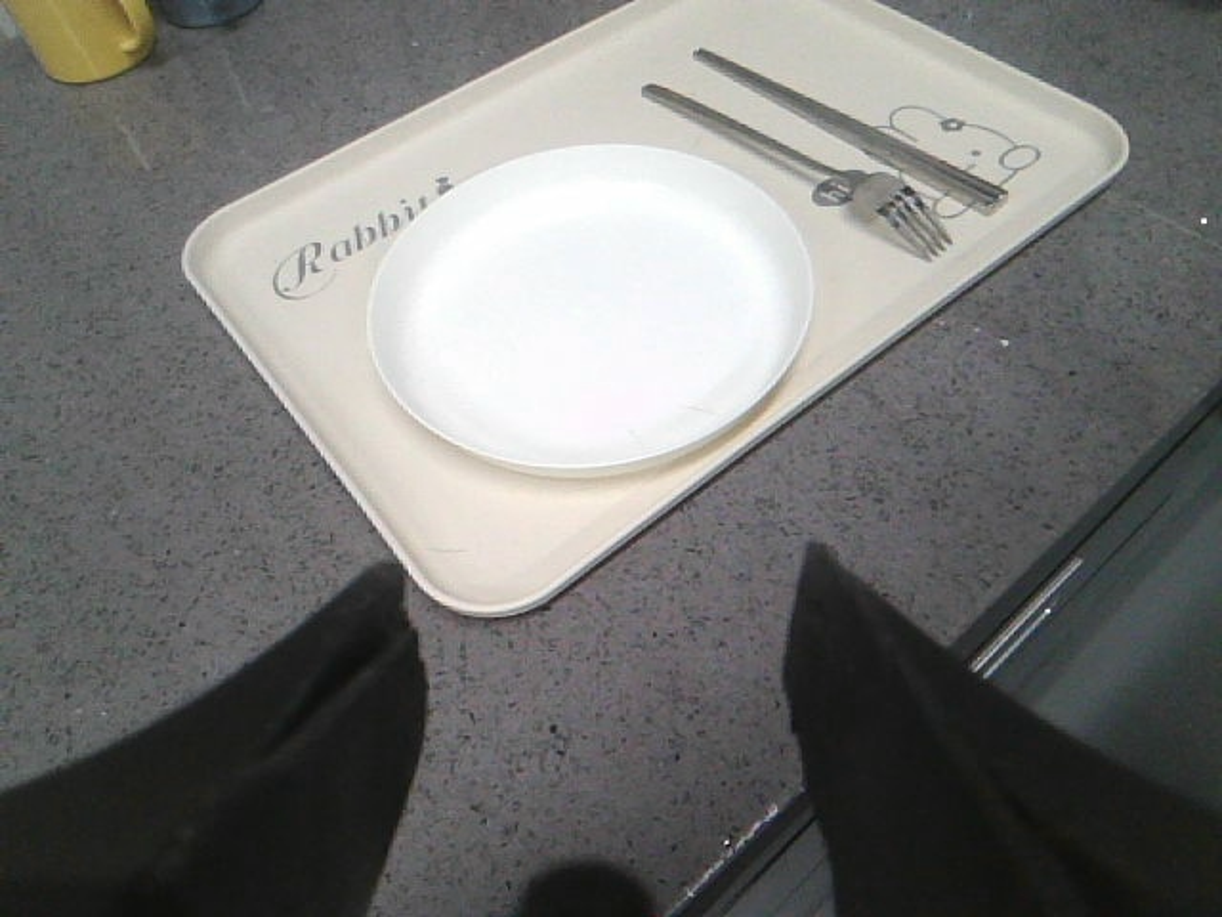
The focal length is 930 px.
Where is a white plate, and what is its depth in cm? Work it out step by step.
Pixel: (592, 306)
Opposite edges: (369, 310), (810, 310)
Span in pixels = 810 - 369 = 441 px
Physical span: about 18.0 cm
Depth = focal length * physical span / span in pixels = 930 * 18.0 / 441 = 38.0 cm
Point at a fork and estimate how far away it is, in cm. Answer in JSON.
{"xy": [875, 195], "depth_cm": 41.3}
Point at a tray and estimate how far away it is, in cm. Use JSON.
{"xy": [489, 535], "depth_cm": 33.9}
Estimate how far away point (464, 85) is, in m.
0.519
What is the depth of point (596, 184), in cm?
44.0
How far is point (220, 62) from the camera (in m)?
0.553
